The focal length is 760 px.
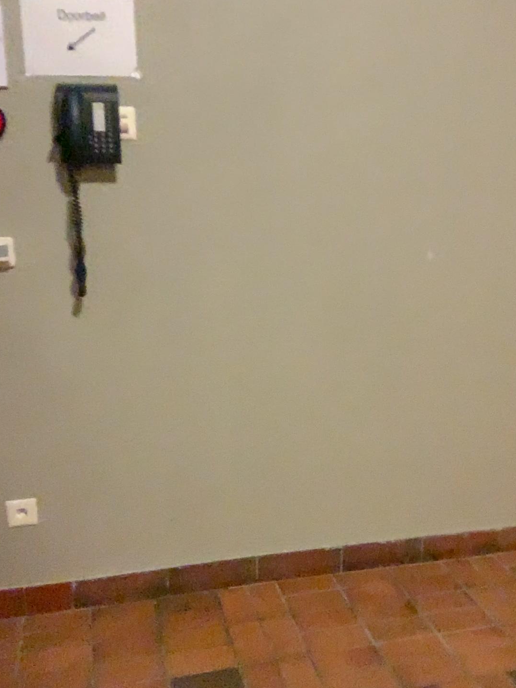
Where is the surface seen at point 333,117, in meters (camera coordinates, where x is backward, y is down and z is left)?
(-2.26, -0.68, -0.22)

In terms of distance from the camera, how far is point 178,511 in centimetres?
245

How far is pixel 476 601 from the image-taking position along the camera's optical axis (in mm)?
2431

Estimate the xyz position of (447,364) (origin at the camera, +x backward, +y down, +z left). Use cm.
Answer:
(-255, 7, -64)

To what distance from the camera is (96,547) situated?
242cm

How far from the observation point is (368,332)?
8.04ft

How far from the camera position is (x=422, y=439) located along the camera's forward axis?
260 centimetres

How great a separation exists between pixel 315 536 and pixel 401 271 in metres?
0.95

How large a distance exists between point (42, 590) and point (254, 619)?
2.22 ft

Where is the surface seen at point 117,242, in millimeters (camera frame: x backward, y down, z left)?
(-2205, -294, 406)

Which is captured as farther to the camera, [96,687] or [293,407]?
[293,407]

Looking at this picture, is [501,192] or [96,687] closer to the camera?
[96,687]

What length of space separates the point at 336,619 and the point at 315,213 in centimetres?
125

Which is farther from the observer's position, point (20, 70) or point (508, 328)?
point (508, 328)

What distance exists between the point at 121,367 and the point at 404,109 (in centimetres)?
116

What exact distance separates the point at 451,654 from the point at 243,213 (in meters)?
1.42

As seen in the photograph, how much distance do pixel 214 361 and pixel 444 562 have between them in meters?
1.10

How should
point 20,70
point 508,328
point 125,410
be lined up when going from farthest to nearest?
point 508,328
point 125,410
point 20,70

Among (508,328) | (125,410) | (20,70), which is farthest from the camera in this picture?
(508,328)

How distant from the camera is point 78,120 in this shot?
203cm

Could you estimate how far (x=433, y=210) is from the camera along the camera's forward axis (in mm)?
2403

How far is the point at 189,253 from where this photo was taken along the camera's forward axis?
226 centimetres

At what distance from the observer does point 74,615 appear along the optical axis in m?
2.35
